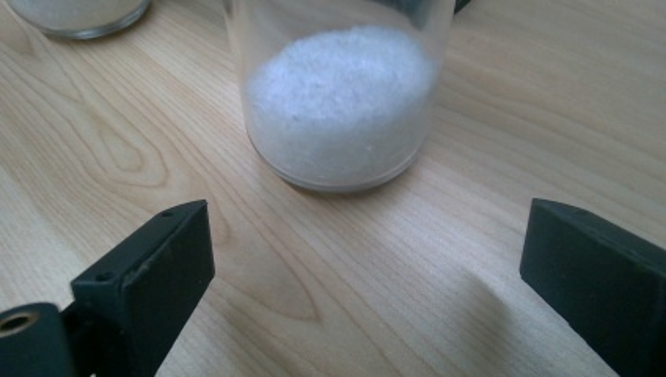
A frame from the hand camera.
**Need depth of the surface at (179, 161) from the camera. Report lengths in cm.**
16.0

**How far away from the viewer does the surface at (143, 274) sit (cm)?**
6.2

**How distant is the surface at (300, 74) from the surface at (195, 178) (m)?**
0.074

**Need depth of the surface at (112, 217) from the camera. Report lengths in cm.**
14.3

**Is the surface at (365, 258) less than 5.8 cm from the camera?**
No.

